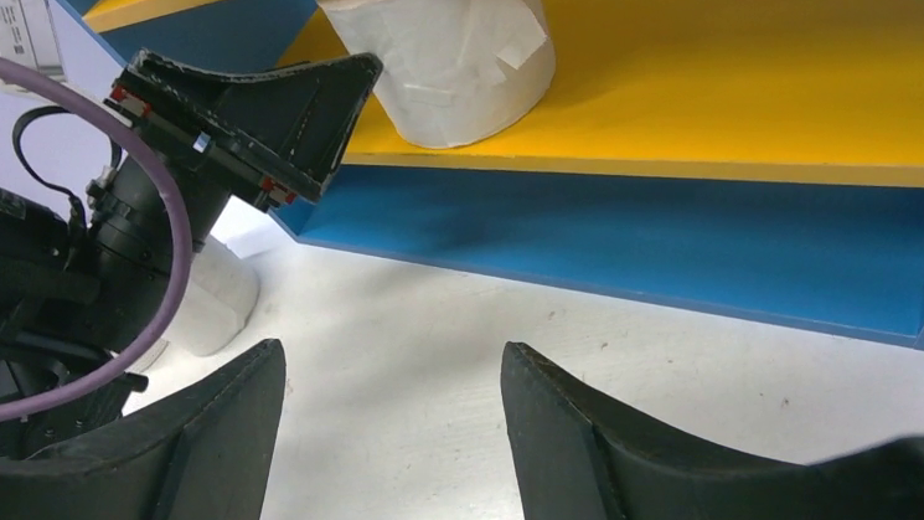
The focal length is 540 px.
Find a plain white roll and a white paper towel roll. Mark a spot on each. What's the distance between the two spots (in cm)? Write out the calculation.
Plain white roll: pixel (218, 304), depth ≈ 51.9 cm
White paper towel roll: pixel (459, 41), depth ≈ 26.5 cm
Difference across the image ≈ 24.8 cm
Depth difference = 51.9 - 26.5 = 25.4 cm
Distance = √(difference across the image² + depth difference²) = √(24.8² + 25.4²) = 35.5 cm
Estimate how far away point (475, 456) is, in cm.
36.6
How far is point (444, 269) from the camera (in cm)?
47.0
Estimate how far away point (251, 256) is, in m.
0.610
